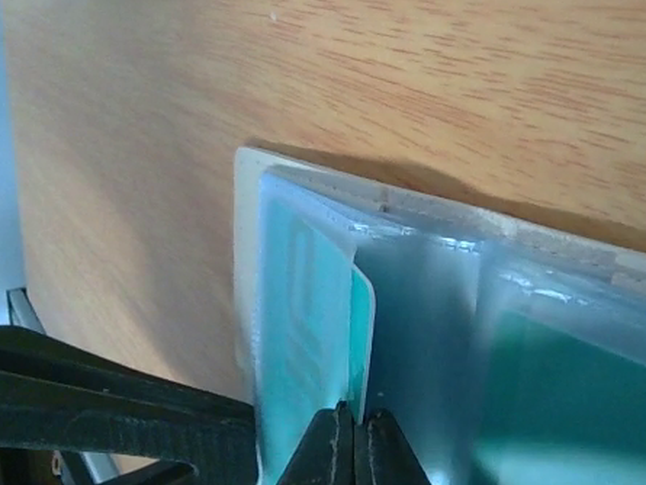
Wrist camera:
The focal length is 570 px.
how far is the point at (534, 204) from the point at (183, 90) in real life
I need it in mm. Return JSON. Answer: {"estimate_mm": 123}
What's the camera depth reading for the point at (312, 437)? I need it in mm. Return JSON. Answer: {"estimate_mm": 81}
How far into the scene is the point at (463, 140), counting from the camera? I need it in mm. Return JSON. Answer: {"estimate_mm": 90}
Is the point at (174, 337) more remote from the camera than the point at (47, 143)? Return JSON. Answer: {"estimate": false}
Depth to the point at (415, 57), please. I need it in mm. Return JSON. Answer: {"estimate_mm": 95}
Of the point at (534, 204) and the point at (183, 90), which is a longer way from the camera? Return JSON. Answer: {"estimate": "point at (183, 90)"}
